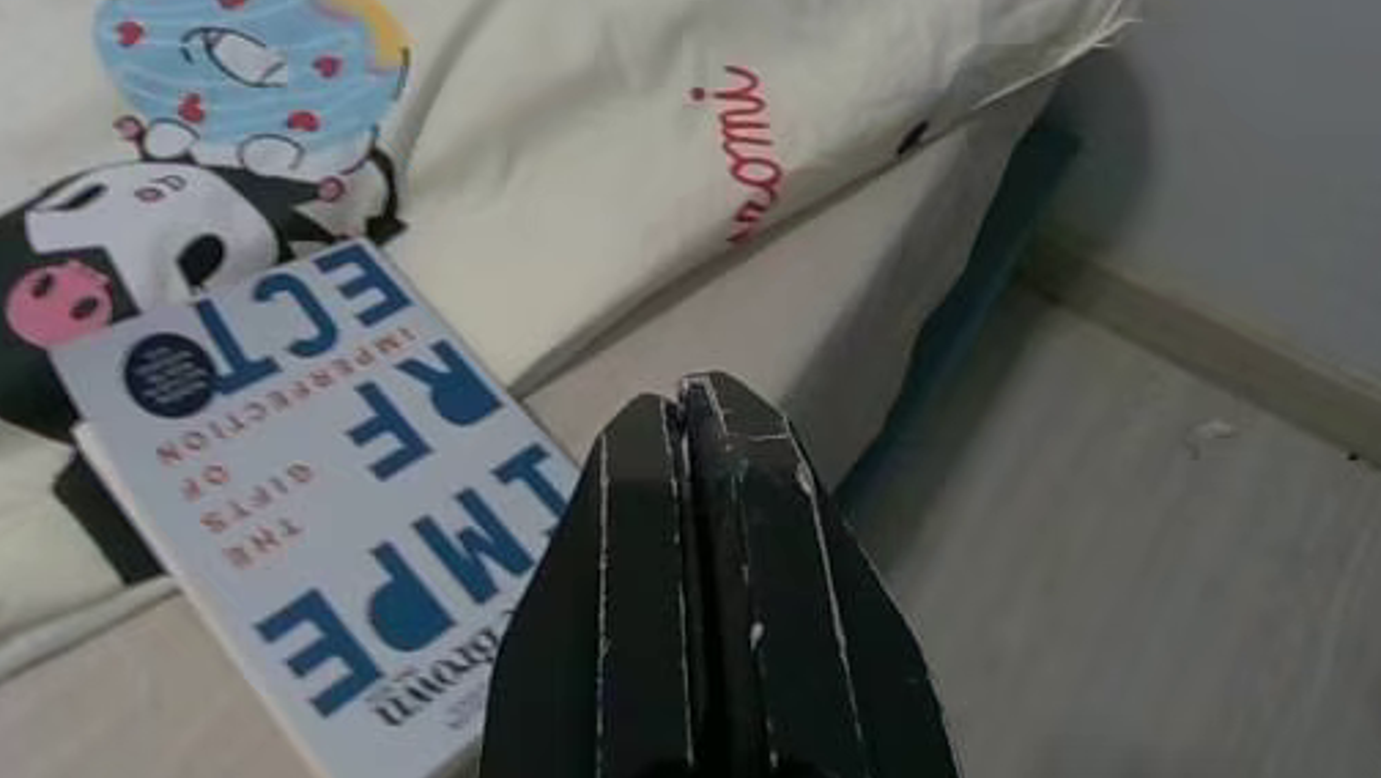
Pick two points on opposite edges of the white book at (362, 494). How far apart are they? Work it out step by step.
Real size ≈ 13.8 cm
Endpoints: (198, 612), (505, 392)
Size in the image = sqrt((505 - 198)^2 + (612 - 392)^2) = 378 px
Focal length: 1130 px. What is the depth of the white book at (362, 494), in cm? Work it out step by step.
Depth = focal length * real size / size in the image = 1130 * 13.8 / 378 = 41.3 cm
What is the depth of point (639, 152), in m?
0.49
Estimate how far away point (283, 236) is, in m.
0.46
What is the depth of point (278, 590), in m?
0.37
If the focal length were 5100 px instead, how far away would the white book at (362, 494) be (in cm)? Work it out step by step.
Depth = focal length * real size / size in the image = 5100 * 13.8 / 378 = 186.2 cm
